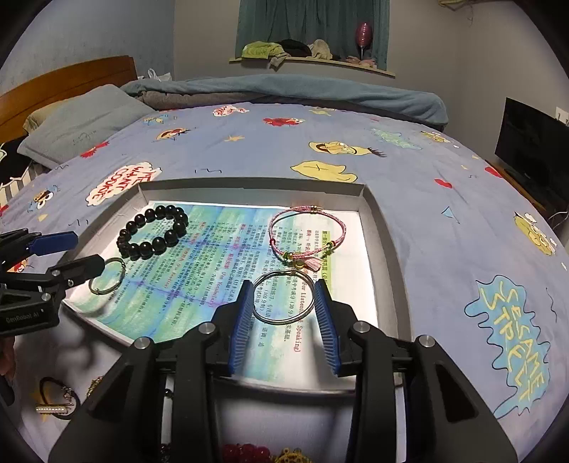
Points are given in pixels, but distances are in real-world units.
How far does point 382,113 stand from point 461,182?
2.265ft

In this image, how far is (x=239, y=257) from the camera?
0.621 feet

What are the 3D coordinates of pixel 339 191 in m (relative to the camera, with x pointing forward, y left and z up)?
(0.223, -0.061, 0.045)

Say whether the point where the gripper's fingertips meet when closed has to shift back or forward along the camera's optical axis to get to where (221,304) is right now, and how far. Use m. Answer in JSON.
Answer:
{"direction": "forward", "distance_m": 0.024}

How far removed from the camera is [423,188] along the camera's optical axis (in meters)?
0.29

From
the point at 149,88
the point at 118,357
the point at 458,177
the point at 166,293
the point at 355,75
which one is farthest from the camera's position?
the point at 355,75

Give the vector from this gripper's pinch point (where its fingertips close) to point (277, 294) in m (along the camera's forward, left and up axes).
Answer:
(0.030, 0.004, -0.009)

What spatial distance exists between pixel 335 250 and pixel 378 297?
6.0 cm

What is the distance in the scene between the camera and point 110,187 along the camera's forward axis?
31.0 centimetres

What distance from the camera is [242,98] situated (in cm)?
90.2

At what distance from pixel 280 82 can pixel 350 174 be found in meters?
0.86

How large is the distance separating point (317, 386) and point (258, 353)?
43mm

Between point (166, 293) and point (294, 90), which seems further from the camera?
point (294, 90)

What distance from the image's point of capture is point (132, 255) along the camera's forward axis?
18.3 centimetres

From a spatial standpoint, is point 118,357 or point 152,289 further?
point 152,289

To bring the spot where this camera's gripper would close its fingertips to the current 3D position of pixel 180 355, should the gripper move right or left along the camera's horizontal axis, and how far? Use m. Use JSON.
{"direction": "left", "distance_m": 0.037}

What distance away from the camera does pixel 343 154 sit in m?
0.39

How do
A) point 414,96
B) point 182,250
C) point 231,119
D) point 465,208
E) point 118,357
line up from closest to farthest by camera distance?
point 118,357 → point 182,250 → point 465,208 → point 231,119 → point 414,96

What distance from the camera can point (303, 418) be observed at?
0.290ft

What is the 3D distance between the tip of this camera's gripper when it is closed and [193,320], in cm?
7.0

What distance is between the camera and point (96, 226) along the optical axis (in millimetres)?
187

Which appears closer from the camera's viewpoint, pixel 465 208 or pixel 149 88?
pixel 465 208

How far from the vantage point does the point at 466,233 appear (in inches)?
8.15

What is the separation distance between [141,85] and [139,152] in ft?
3.14

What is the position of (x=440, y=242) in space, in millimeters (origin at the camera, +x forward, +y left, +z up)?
(196, -177, -9)

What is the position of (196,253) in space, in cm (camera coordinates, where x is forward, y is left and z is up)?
(19.3, 8.0, -1.8)
